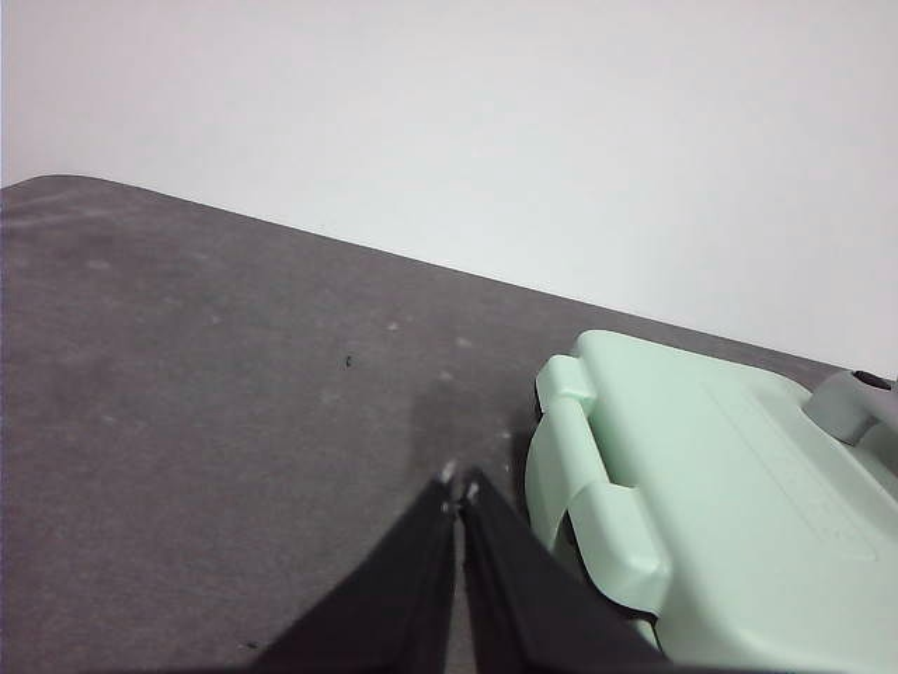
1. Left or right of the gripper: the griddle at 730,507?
right
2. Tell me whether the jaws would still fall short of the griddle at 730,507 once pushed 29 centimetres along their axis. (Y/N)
N
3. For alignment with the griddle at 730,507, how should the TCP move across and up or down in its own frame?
11.3 centimetres to the right, 9.1 centimetres down
